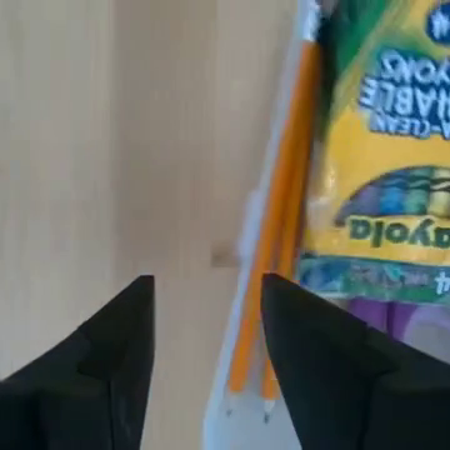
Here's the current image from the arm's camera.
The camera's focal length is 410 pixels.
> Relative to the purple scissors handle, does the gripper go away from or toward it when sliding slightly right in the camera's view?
toward
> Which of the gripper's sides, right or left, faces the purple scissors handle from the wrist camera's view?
right
